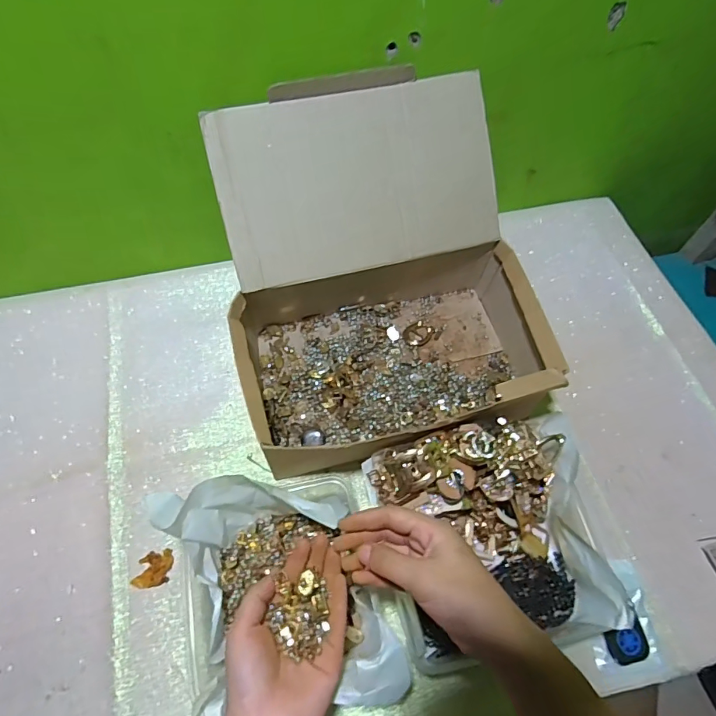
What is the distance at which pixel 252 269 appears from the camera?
0.51 meters

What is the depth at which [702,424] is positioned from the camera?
549 millimetres

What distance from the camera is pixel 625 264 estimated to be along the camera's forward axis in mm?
655

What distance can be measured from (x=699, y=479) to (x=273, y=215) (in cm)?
56.3

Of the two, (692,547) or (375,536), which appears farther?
(692,547)

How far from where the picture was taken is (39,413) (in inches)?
21.83

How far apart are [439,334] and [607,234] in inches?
12.37

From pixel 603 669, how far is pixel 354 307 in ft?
1.55

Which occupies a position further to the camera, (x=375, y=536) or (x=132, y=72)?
(x=132, y=72)

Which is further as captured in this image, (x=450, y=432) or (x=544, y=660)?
(x=450, y=432)

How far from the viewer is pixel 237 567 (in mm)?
448

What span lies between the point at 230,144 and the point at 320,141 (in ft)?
0.32

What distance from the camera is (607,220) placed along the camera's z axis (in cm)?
69.9

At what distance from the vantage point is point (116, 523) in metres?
0.49

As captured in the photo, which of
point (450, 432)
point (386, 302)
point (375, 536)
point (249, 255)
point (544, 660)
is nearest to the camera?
point (544, 660)

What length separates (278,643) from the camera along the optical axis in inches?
13.31

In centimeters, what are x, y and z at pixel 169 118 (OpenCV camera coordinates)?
(-20.4, -26.0, 49.8)

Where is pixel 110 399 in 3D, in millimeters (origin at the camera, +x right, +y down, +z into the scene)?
(-301, 51, 560)

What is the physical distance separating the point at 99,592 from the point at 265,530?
178mm

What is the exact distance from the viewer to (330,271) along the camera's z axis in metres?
0.53

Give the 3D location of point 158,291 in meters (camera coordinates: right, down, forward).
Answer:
(-0.275, -0.092, 0.636)

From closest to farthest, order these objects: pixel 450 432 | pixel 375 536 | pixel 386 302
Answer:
pixel 375 536 → pixel 450 432 → pixel 386 302

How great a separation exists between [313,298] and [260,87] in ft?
0.79
